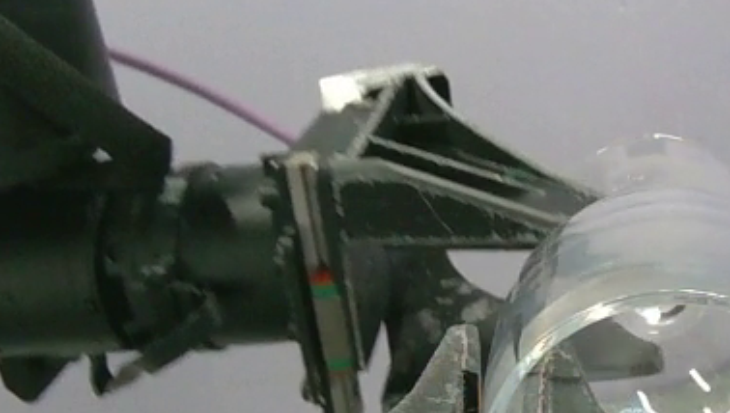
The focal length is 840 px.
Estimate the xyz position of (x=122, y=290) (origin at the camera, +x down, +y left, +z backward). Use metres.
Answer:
(0.024, 0.066, -0.255)

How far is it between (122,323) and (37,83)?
69 millimetres

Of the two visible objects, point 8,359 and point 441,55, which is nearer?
point 8,359

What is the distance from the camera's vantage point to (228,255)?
0.811 ft

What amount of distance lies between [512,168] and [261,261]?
0.246ft

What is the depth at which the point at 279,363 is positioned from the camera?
0.664 meters

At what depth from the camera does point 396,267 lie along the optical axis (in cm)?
26.7

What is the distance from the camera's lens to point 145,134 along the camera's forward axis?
0.255 m

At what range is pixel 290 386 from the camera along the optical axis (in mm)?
672

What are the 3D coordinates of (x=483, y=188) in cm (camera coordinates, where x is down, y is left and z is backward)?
(-0.5, -3.3, -23.0)

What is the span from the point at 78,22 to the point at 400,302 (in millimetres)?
119

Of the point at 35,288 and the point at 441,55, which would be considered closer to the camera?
the point at 35,288

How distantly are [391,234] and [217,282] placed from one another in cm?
6.4

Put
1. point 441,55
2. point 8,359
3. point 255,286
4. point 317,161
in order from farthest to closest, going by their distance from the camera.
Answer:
point 441,55, point 8,359, point 255,286, point 317,161

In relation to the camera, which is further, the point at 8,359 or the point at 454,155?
the point at 8,359

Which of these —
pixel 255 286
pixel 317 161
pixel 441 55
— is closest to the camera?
pixel 317 161

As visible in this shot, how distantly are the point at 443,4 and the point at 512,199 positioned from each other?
0.377m

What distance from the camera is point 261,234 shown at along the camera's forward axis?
0.245m

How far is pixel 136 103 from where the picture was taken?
59.0 cm

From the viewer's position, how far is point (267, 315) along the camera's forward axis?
0.249 m

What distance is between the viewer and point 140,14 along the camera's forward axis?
1.869 feet

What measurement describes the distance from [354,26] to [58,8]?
0.347 metres

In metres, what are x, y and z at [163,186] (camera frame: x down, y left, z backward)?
(-0.005, 0.056, -0.259)
